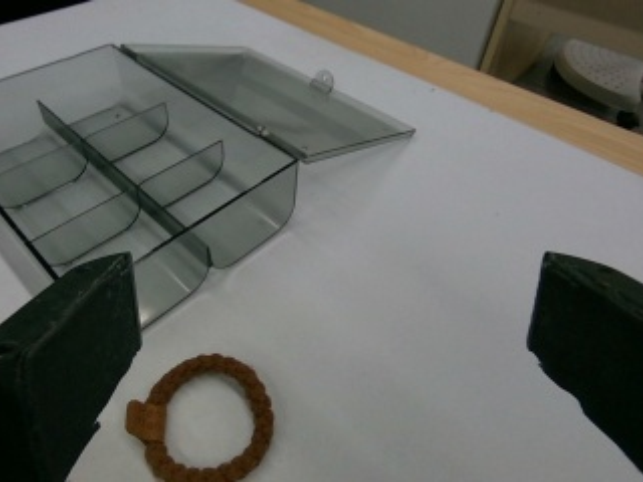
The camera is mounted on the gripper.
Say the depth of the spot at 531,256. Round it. approx. 25 centimetres
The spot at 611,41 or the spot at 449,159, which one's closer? the spot at 449,159
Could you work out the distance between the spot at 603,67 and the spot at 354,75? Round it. approx. 157 centimetres
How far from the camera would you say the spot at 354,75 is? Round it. approx. 37 centimetres
